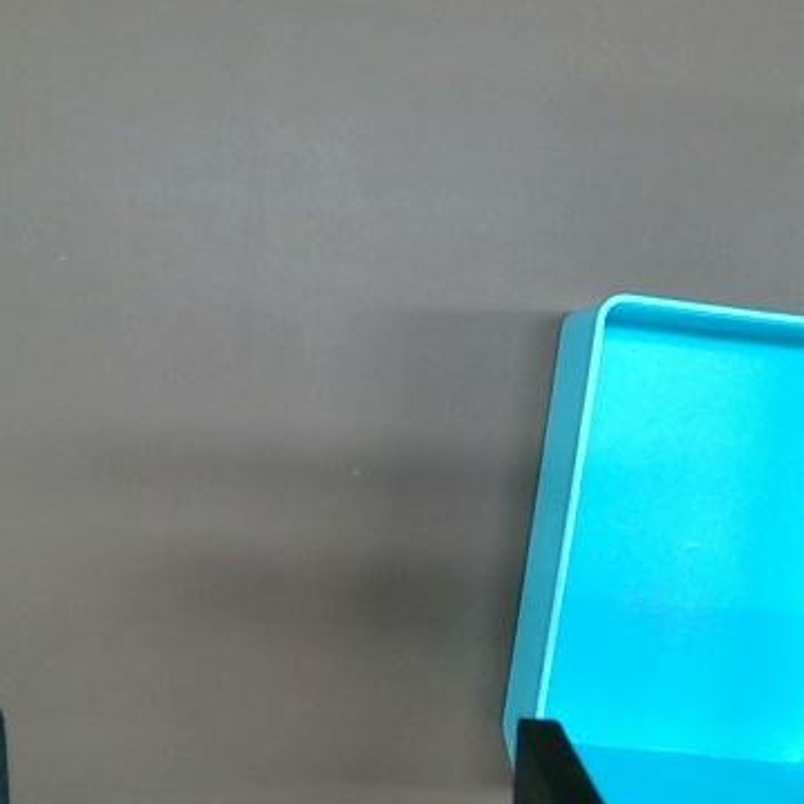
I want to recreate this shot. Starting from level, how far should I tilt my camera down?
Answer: 82 degrees
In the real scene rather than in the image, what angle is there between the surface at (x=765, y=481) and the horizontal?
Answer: 0 degrees
